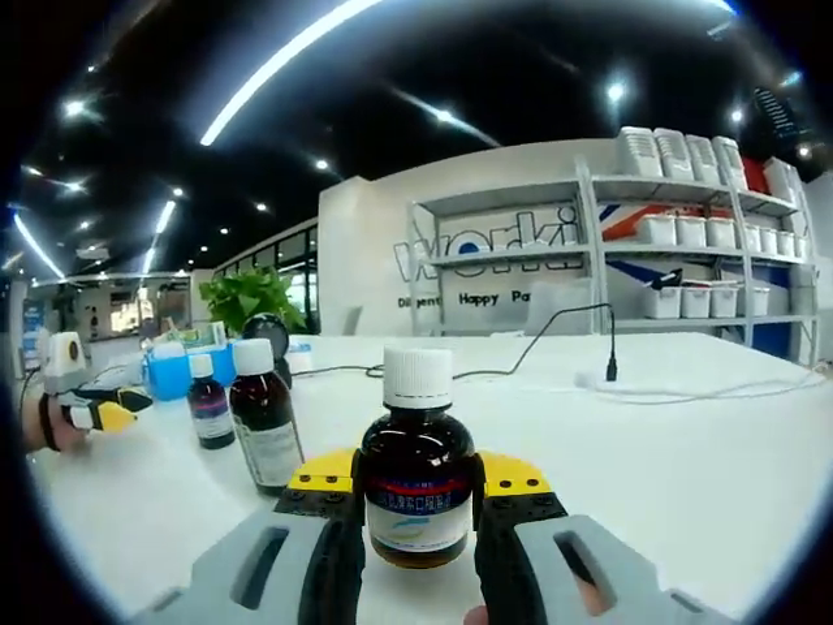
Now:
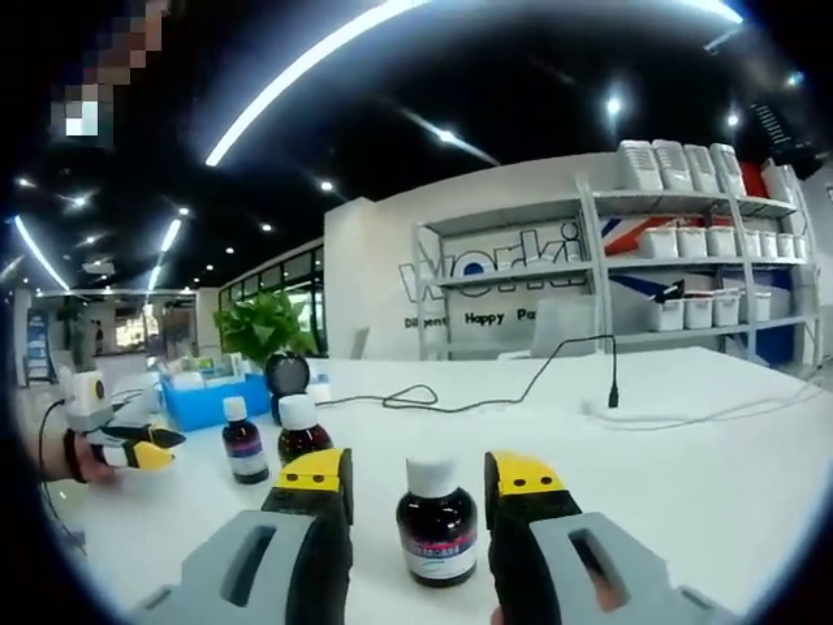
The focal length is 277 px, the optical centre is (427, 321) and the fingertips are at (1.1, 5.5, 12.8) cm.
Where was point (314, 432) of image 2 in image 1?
[269, 380]
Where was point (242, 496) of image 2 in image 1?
[210, 462]
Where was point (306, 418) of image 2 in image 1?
[263, 366]
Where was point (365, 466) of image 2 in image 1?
[346, 436]
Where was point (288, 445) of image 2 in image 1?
[239, 394]
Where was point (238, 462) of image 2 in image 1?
[202, 424]
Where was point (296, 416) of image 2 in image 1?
[251, 362]
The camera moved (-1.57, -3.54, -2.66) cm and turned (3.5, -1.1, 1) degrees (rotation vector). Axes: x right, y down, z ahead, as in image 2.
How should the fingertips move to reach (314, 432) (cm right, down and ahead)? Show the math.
Same point in image 1: (269, 380)
Lens distortion: too large to triangulate
Depth by eye ≈ 18.9 cm
Right of the camera ≈ -8.8 cm
Down from the camera ≈ 8.7 cm
From the fingertips = (right, down, depth) - fingertips = (-8.8, 8.7, 18.9) - (1.1, 5.5, 12.8) = (-9.9, 3.2, 6.1) cm
Between the fingers? no
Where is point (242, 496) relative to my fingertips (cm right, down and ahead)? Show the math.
Same point in image 1: (210, 462)
Lens distortion: too large to triangulate
Depth by eye ≈ 20.0 cm
Right of the camera ≈ -19.8 cm
Down from the camera ≈ 18.8 cm
From the fingertips = (right, down, depth) - fingertips = (-19.8, 18.8, 20.0) - (1.1, 5.5, 12.8) = (-20.9, 13.3, 7.2) cm
Between the fingers? no
